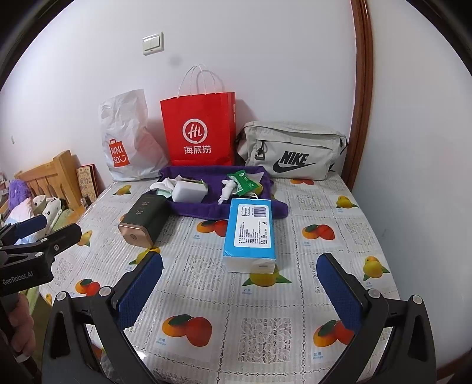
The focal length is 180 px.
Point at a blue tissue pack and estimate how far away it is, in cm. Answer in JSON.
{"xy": [250, 233], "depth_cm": 32.3}
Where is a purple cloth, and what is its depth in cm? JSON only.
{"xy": [203, 208], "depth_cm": 42.5}
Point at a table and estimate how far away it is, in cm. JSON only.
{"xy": [265, 334], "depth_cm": 22.1}
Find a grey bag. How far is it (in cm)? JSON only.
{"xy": [292, 151], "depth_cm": 54.0}
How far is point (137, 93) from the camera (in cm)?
43.4
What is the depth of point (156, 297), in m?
0.270
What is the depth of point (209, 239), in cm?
39.0
